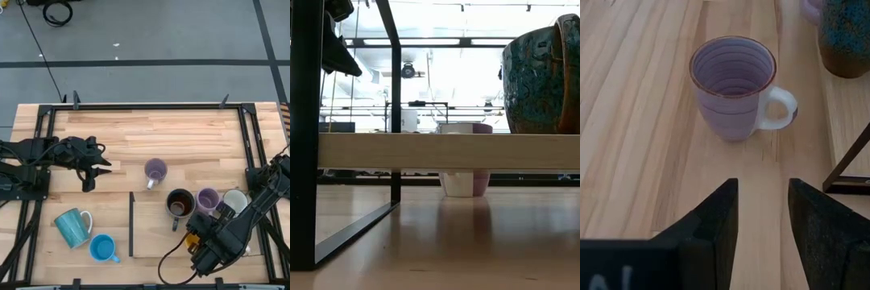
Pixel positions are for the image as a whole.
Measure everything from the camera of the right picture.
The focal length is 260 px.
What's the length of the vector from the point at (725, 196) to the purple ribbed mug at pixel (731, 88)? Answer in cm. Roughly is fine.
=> About 24 cm
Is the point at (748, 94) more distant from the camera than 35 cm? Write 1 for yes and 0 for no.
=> 0
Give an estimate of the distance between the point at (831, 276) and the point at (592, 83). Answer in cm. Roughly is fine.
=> About 41 cm
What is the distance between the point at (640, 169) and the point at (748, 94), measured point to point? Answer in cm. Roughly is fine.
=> About 16 cm
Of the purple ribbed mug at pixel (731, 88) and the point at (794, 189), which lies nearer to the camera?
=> The point at (794, 189)
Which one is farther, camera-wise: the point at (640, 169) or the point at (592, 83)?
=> The point at (592, 83)
